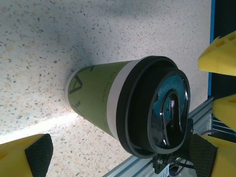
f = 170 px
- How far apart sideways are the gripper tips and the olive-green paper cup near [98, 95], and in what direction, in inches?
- 0.8 in left
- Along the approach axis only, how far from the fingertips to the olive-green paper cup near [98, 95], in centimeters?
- 5.3 cm
